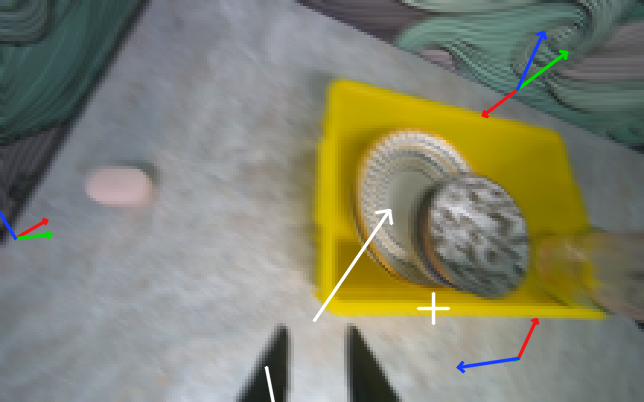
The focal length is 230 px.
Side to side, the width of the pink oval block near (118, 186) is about 4.4 cm.
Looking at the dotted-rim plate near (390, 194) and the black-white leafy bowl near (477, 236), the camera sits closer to the black-white leafy bowl.
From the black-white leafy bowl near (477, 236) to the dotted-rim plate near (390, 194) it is 11.2 cm.
